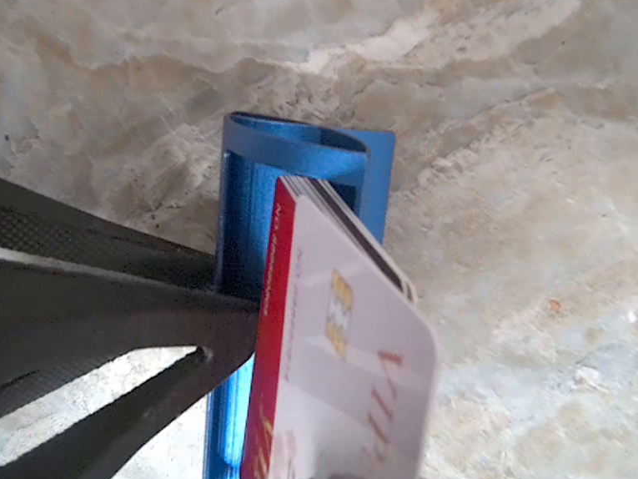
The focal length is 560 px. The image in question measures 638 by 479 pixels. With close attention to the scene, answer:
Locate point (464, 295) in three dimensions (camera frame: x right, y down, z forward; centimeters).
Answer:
(4.1, 1.5, 15.7)

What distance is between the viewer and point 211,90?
158 mm

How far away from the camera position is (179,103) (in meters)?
0.161

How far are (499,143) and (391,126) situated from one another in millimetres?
29

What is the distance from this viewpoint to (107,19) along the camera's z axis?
0.522ft

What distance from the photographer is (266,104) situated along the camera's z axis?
15.6 cm

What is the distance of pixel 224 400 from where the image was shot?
6.34 inches

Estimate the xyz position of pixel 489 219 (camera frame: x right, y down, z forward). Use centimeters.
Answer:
(4.7, -0.5, 15.1)

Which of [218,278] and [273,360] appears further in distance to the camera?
[218,278]

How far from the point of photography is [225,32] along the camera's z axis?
0.153 m

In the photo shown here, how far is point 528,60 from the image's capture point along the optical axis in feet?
0.455

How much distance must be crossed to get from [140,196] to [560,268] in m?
0.122

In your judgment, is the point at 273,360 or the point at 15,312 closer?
the point at 15,312

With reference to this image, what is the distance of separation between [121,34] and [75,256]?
0.199 feet

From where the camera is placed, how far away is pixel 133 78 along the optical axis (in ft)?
0.531

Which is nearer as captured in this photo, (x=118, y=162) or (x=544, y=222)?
(x=544, y=222)

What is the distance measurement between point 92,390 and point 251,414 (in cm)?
7.5

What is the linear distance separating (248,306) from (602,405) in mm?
103

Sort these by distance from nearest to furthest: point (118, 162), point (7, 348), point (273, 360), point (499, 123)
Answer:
point (7, 348) → point (273, 360) → point (499, 123) → point (118, 162)

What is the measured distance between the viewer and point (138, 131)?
0.543 feet

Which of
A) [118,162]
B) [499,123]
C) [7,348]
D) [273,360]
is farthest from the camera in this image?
[118,162]

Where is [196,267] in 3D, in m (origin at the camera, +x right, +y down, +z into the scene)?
(-0.033, 0.007, 0.158)
